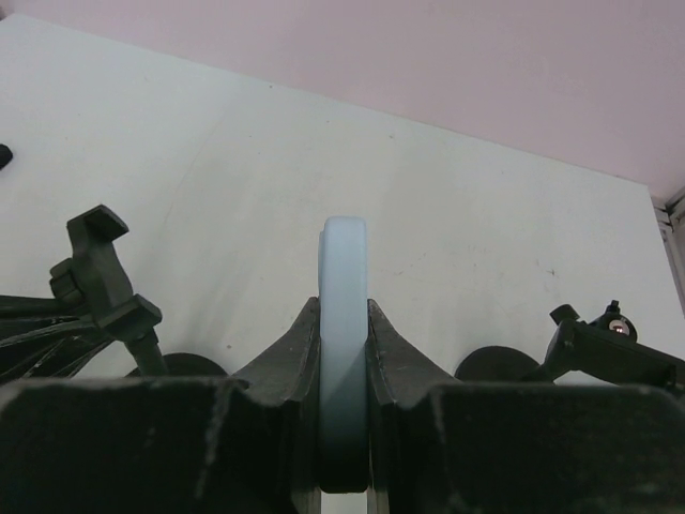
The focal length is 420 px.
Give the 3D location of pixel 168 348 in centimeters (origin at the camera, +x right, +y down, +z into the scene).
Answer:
(-17.8, 8.8, 41.6)

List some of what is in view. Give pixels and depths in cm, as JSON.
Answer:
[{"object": "phone", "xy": [343, 257], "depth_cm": 12.0}]

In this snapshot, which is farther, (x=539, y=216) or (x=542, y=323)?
(x=539, y=216)

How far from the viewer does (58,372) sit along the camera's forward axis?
23.7 centimetres

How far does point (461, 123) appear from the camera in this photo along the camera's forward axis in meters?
0.676

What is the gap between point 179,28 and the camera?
66.7cm

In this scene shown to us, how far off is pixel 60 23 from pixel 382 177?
62.6cm

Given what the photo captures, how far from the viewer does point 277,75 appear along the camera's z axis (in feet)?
2.262

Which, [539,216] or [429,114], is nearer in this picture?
[539,216]

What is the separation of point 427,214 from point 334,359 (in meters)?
0.487

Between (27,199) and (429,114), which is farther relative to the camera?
(429,114)

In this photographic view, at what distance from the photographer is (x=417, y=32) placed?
58.7 centimetres

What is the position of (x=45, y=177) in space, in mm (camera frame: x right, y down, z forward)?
(-378, -103, 517)

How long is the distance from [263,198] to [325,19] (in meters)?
0.285

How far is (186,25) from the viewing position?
659 mm

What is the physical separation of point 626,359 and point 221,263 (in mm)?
393

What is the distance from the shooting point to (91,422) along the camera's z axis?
3.3 centimetres

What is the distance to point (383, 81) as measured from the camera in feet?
2.147
